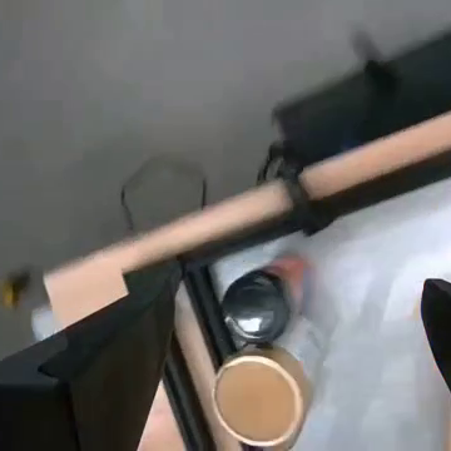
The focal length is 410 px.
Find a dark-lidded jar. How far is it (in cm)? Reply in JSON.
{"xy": [254, 305], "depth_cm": 25.2}
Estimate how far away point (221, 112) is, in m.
1.250
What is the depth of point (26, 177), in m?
1.477
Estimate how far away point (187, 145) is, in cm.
128.7
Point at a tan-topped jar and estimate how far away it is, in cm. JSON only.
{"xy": [258, 399], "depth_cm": 25.4}
